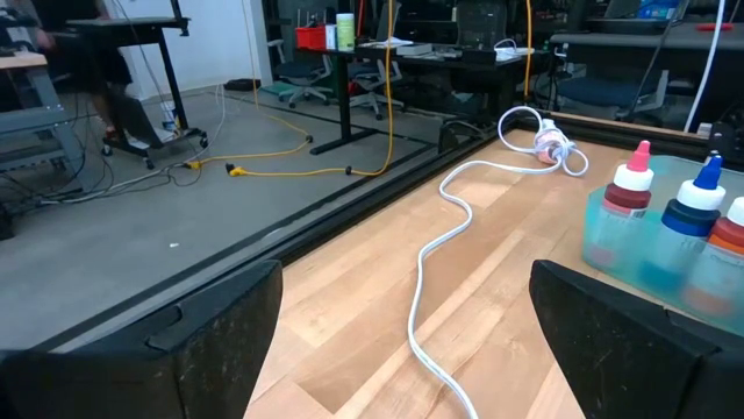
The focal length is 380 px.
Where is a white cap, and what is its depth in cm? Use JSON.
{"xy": [634, 180], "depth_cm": 31.7}
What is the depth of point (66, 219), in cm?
203.7
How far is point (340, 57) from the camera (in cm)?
261.7
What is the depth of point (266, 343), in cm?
9.6
